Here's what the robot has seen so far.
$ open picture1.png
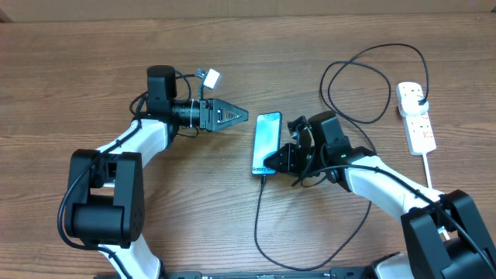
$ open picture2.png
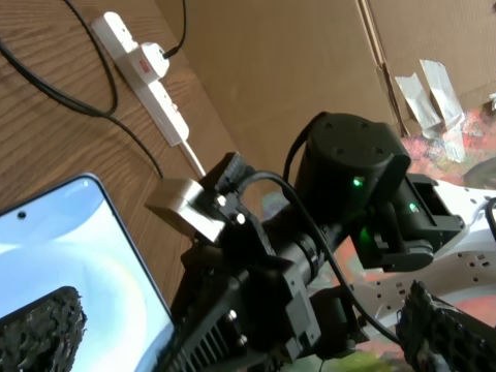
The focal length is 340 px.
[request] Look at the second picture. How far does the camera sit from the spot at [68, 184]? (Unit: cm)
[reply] 15.2 cm
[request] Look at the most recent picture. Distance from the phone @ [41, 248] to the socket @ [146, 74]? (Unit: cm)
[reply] 36.7 cm
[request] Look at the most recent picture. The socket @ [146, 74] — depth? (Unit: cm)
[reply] 46.0 cm
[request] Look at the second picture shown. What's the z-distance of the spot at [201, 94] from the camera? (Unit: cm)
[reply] 84.2 cm
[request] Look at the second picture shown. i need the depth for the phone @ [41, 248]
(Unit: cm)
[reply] 14.4 cm
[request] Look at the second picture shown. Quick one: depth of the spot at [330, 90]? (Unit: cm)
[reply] 88.8 cm
